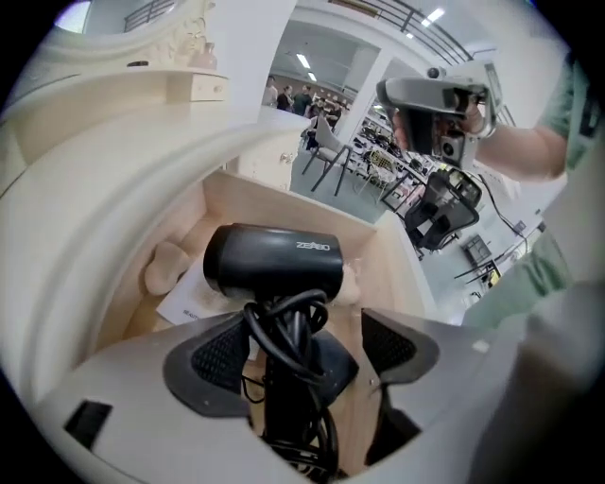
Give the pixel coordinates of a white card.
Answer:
(195,300)

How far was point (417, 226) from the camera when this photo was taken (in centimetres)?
118.1

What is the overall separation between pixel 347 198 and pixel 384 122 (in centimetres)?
179.4

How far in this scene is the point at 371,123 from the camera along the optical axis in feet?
7.027

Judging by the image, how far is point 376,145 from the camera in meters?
2.308

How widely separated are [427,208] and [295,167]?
1824 millimetres

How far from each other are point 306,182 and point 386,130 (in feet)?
7.077

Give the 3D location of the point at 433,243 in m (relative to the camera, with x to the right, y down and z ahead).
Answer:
(1.255, 0.024, 1.113)

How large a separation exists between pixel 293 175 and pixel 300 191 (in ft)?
1.402

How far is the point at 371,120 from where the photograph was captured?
204.6cm

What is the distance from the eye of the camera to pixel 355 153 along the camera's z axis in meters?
2.518

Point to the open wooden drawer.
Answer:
[283,200]

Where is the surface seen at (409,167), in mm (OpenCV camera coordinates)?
(2288, -1592, 2492)

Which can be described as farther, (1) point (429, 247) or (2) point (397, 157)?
(2) point (397, 157)

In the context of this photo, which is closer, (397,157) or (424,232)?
(424,232)

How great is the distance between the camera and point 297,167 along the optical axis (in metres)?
2.085

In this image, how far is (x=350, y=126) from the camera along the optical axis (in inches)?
81.19

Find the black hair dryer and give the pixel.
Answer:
[274,260]

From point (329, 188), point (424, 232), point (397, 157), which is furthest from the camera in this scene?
point (397, 157)

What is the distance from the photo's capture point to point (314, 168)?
2297mm
